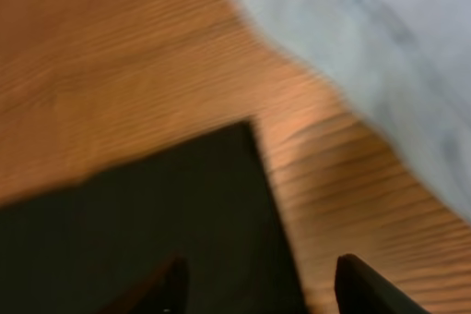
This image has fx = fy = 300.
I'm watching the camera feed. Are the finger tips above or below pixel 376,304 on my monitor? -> above
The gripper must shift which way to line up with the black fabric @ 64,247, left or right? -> left
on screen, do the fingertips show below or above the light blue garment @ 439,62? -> below
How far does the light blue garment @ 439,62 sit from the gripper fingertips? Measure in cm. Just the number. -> 16.1
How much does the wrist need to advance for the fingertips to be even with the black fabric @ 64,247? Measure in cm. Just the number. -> 13.9
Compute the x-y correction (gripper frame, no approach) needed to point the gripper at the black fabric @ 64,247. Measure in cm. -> left: 18.1 / down: 11.4
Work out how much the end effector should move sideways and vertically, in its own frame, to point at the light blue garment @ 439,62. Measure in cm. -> right: 10.4 / up: 5.1
